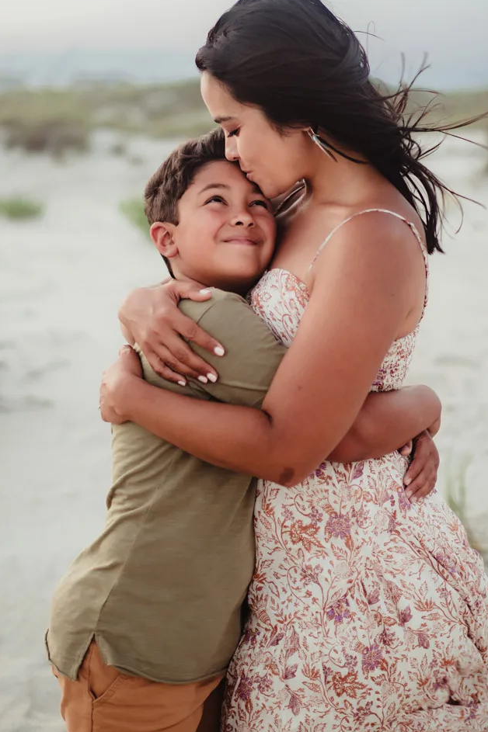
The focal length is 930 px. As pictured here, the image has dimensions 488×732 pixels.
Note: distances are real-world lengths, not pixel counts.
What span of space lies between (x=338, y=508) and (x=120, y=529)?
1.48ft

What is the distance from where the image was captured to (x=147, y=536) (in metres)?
1.78

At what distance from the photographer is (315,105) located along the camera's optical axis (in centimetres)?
191

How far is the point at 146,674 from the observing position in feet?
5.77

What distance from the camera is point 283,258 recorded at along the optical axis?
2.01 m

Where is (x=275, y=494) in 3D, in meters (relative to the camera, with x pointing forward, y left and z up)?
(1.94, -0.06, -0.26)

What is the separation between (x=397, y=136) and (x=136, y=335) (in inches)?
27.7

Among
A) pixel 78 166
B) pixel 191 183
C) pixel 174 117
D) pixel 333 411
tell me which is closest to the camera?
pixel 333 411

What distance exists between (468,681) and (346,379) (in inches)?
31.9

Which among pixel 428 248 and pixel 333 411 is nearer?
pixel 333 411

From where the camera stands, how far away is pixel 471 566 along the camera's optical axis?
2086 millimetres

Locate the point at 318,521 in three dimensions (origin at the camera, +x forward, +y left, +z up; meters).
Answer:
(1.94, -0.15, -0.32)

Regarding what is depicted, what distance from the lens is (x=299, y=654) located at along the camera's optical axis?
1.96 metres

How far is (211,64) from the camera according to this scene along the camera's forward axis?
6.41 ft

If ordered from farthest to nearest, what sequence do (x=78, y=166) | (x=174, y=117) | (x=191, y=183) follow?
(x=174, y=117)
(x=78, y=166)
(x=191, y=183)

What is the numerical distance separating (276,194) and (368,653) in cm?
100

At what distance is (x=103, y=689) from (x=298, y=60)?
128 centimetres

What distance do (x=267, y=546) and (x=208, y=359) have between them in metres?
0.43

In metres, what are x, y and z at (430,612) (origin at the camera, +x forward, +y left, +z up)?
(1.98, -0.39, -0.51)

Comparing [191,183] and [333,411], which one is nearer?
[333,411]

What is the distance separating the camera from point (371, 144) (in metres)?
1.97

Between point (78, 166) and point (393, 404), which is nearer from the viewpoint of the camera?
point (393, 404)

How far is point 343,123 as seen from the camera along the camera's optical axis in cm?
194
